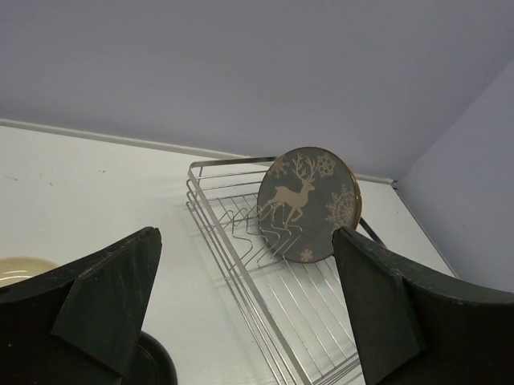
> In the approach direction, what's the distance between the fingertips and the grey reindeer plate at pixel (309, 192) in cm? Number only.
28.6
> Is the dish rack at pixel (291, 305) rightward of where the gripper currently is?
yes
> I need to center on the grey reindeer plate. Shift left or right?
right
> Going 20cm along the direction the fingers point: short of the dish rack still?
no
